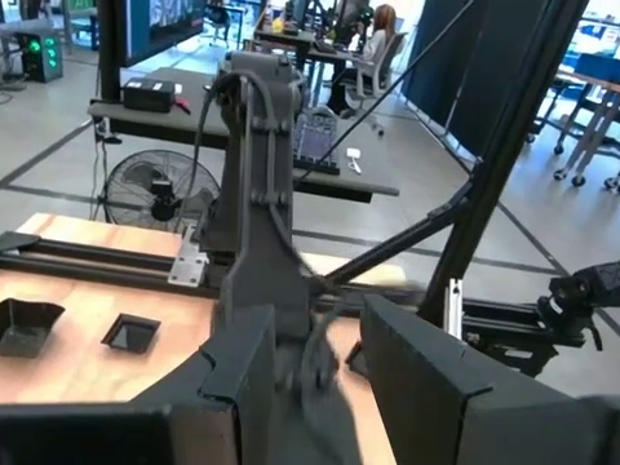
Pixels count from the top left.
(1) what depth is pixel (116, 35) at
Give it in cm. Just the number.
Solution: 85.5
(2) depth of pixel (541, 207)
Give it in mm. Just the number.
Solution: 3751
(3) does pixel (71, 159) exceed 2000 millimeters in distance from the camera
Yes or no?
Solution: yes
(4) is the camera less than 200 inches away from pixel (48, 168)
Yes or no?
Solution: yes
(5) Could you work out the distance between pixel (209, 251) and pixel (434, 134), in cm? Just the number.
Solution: 492.6
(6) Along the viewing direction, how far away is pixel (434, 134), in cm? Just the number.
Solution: 515.2
